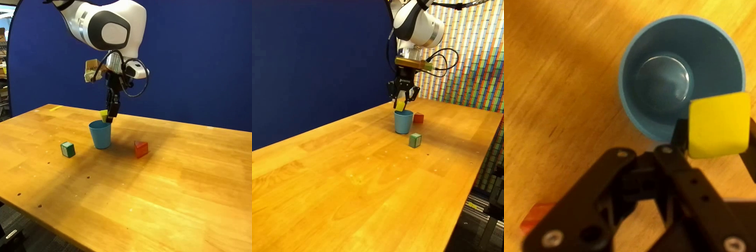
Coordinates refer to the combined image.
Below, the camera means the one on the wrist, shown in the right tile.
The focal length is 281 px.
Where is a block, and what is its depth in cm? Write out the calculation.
Position in the image: (720, 125)
Edges: (687, 125), (750, 125)
Span in the image = 750 - 687 = 63 px
Physical span: about 3.0 cm
Distance = focal length * physical span / span in the image = 281 * 3.0 / 63 = 13.4 cm
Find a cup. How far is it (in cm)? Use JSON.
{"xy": [716, 48], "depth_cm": 18.1}
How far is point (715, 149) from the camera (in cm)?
13.9
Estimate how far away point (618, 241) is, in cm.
25.8
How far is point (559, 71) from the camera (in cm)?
24.0
